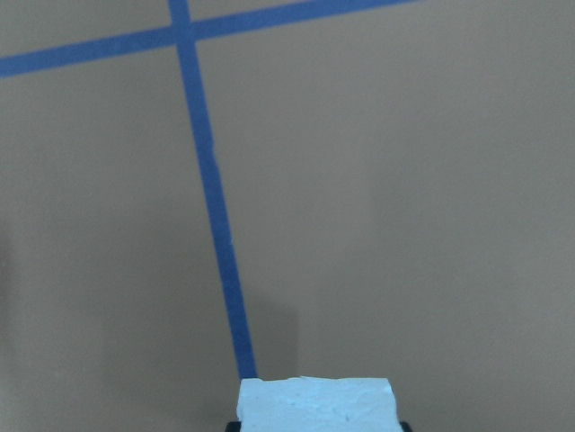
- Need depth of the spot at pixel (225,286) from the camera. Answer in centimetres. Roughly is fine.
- 23cm
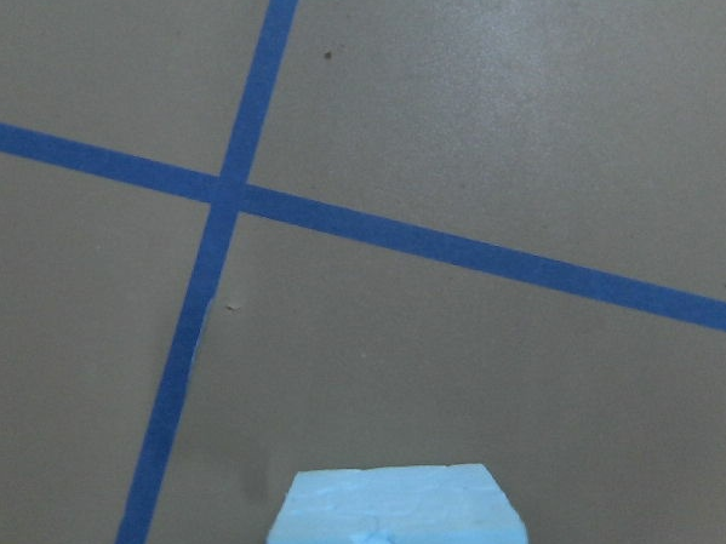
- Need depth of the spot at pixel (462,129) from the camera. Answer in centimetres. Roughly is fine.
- 20cm
